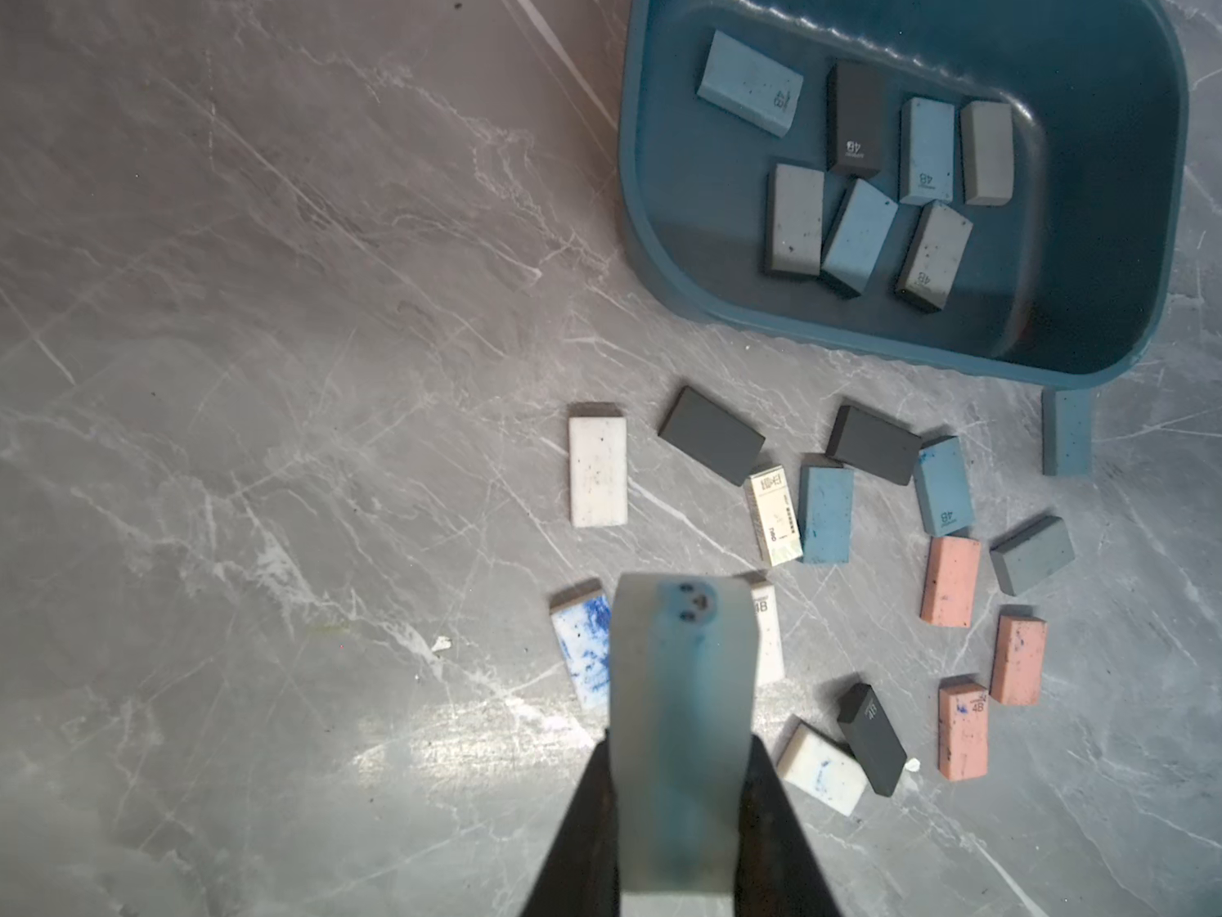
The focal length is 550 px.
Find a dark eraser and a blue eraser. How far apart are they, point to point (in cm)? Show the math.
Dark eraser: pixel (701, 428), depth ≈ 24.7 cm
Blue eraser: pixel (750, 83), depth ≈ 24.2 cm
Gap across the image ≈ 14.3 cm
Depth gap = 24.7 − 24.2 = 0.5 cm
Straight-line distance = √(gap across the image² + depth gap²) = √(14.3² + 0.5²) = 14.3 cm
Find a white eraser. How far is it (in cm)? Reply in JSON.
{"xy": [597, 434], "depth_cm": 23.5}
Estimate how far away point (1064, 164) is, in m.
0.284
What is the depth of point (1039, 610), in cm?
31.5
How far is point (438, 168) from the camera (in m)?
0.224
